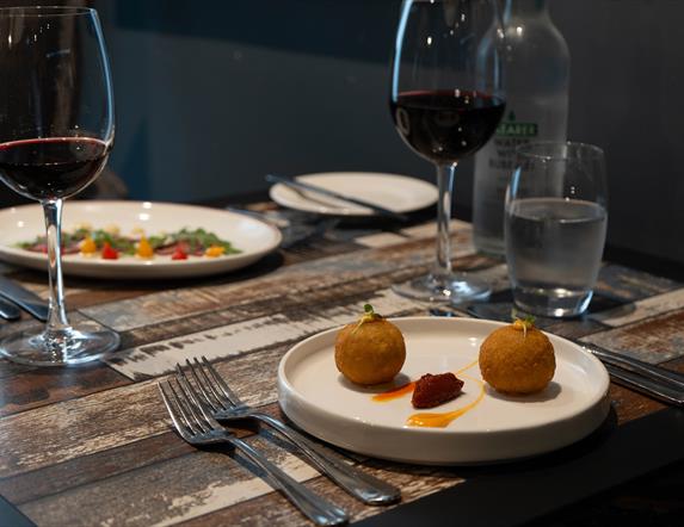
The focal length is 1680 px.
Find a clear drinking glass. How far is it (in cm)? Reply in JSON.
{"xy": [555, 227], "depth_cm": 123.0}
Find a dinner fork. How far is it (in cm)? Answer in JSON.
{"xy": [307, 447], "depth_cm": 96.7}
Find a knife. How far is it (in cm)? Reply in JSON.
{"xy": [334, 196], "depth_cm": 157.6}
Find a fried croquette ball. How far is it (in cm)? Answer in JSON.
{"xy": [370, 349], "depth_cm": 101.6}
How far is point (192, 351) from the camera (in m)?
1.162
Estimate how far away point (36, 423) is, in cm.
103.0
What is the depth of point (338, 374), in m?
1.052
